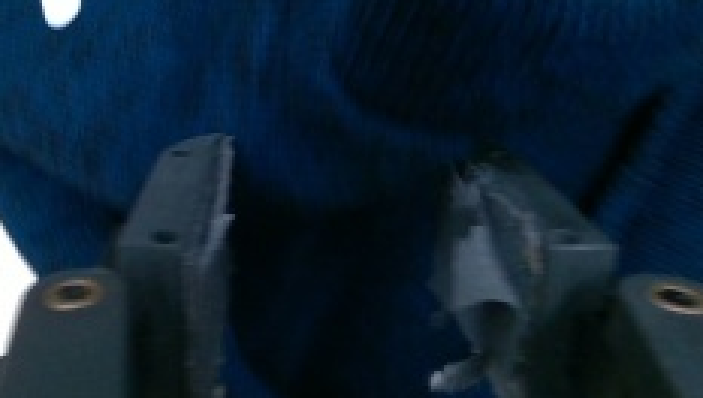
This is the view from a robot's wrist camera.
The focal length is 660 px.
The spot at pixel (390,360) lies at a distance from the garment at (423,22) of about 6.6 cm.
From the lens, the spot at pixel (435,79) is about 9.3 cm away.
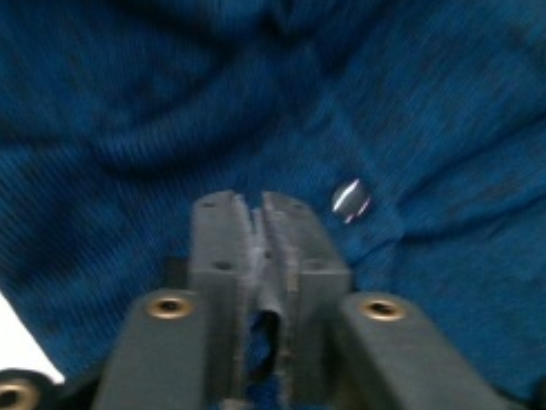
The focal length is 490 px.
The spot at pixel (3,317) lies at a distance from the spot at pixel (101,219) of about 4.0 cm.
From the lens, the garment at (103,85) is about 13.8 cm away.
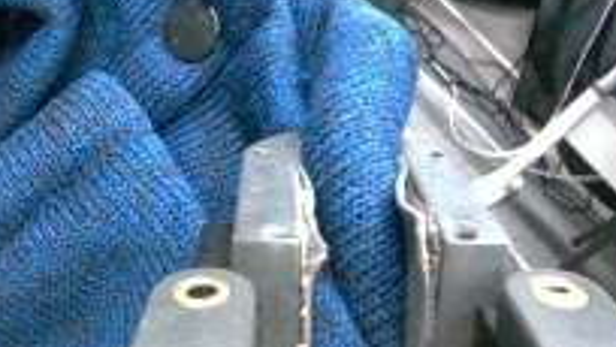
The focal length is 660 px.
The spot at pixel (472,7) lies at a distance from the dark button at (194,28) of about 224.1 cm.
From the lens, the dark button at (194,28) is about 12.7 cm away.
